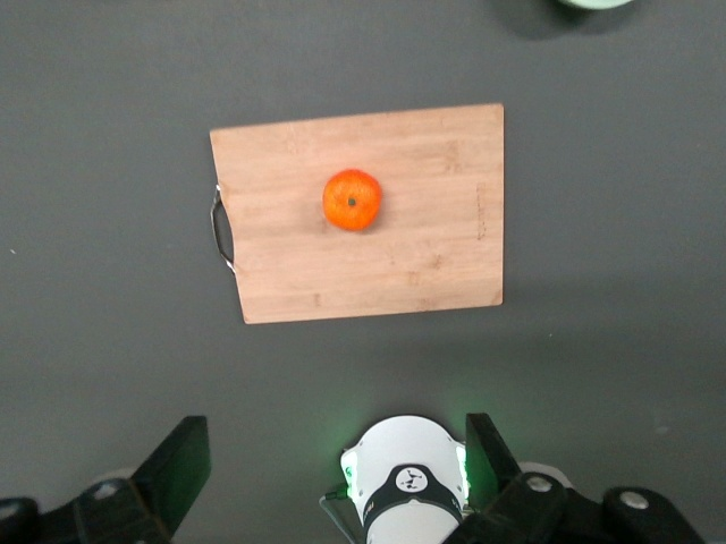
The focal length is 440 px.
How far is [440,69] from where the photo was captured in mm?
487

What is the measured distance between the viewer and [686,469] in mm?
645

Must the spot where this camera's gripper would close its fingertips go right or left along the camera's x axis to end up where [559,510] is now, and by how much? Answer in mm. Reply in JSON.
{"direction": "right", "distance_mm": 53}

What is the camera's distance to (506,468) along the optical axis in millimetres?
115

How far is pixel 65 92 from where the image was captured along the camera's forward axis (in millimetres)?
495

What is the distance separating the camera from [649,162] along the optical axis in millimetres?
515

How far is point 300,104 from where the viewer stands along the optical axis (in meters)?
0.50

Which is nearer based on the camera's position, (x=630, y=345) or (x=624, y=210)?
(x=624, y=210)

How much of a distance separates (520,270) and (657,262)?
0.572 feet

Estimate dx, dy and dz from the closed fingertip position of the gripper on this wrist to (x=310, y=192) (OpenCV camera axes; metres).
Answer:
(-0.055, -0.161, 0.350)

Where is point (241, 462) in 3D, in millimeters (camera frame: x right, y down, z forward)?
(-185, 275, 645)

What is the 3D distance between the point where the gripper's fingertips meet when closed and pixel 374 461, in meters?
0.45

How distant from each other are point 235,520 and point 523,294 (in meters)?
0.55

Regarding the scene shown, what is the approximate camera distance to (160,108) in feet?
1.64

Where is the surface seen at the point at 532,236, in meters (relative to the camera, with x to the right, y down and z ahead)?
(0.205, -0.050, 0.543)

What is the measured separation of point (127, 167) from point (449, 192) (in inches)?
15.08

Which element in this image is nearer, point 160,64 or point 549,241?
point 160,64

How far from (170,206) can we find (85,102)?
0.477 feet

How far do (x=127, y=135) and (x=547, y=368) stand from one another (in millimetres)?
607

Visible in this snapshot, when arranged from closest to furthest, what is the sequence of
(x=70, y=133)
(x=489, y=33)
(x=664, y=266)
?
(x=489, y=33), (x=70, y=133), (x=664, y=266)

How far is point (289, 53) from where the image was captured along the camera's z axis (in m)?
0.48

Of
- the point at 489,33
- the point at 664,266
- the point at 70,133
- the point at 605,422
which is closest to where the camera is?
the point at 489,33

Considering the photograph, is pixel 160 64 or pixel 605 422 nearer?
pixel 160 64

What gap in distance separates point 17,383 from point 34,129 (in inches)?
13.79

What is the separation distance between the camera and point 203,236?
1.788 feet

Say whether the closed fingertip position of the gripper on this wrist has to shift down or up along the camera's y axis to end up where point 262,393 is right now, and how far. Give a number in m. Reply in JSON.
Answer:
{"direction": "down", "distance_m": 0.101}

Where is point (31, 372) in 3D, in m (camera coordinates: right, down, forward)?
(-0.464, 0.132, 0.603)
